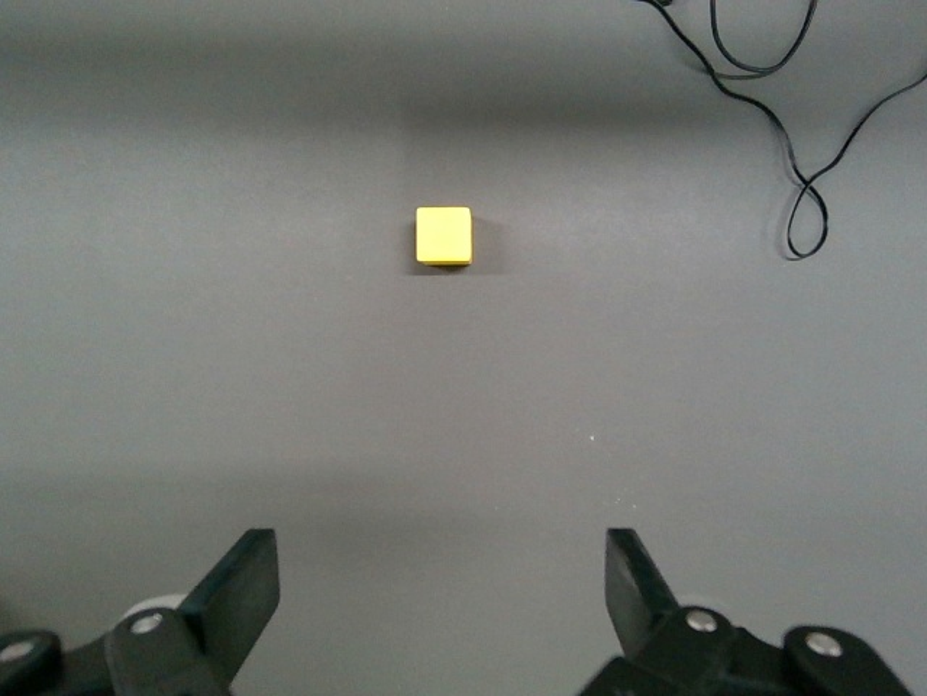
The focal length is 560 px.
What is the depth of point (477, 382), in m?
0.582
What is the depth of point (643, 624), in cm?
11.5
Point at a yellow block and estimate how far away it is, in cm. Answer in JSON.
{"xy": [442, 228], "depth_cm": 52.0}
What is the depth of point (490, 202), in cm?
56.6
